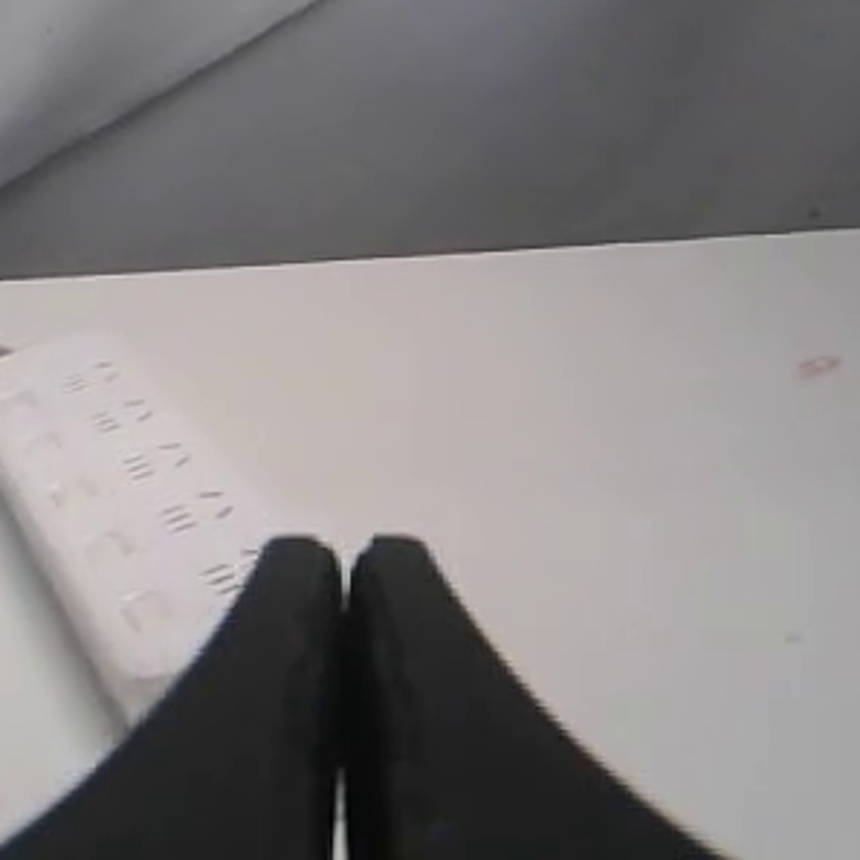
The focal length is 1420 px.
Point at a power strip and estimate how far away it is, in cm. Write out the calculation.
Position in the image: (143, 531)
Edge pixels: (37, 553), (218, 456)
Size in the image = √((218 − 37)² + (553 − 456)²) = 205 px
Real size ≈ 7.3 cm
Depth = focal length × real size ÷ size in the image = 1420 × 7.3 ÷ 205 = 50.6 cm
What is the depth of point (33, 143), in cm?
102.0
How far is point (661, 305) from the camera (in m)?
0.641
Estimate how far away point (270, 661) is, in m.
0.093
